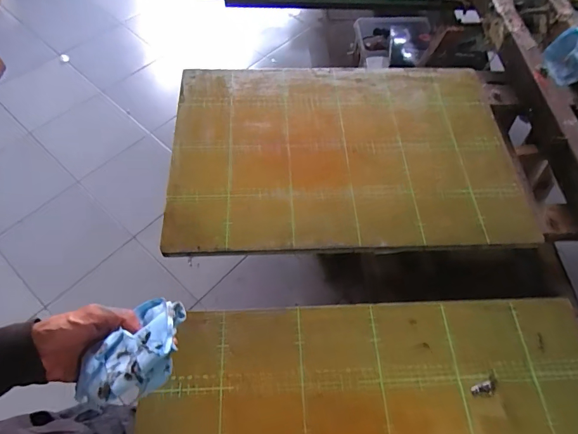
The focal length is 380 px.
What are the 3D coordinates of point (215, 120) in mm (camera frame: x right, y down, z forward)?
(-126, -165, 645)

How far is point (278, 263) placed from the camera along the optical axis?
150.0 cm

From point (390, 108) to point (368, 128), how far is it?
0.064 m

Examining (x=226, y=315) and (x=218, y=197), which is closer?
(x=226, y=315)

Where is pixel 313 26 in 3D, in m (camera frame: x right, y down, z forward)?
(0.128, -1.001, 1.975)

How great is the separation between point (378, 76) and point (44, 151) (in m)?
1.608

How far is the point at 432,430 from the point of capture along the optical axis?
45.4cm

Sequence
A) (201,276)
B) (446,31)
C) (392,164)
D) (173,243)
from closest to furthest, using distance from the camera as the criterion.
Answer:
1. (173,243)
2. (392,164)
3. (446,31)
4. (201,276)

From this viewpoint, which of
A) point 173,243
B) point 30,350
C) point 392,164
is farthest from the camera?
point 392,164

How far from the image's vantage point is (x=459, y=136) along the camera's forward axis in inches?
26.42

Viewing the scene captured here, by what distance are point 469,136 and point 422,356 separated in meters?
0.403

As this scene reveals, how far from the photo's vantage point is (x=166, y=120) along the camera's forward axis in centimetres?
174.1

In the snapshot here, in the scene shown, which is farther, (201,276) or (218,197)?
(201,276)

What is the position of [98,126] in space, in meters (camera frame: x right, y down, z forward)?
(-0.875, -0.415, 1.726)

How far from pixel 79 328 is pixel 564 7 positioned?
102.8 cm

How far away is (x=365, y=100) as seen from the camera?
2.290 ft

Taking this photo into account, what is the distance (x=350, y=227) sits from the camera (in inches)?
22.85

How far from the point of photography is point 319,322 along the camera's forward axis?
489 millimetres

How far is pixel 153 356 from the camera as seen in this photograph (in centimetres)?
36.0

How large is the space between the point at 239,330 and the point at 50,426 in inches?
10.74

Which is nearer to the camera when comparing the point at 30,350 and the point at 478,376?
the point at 30,350

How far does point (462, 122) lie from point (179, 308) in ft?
1.904

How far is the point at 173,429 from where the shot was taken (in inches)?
17.14
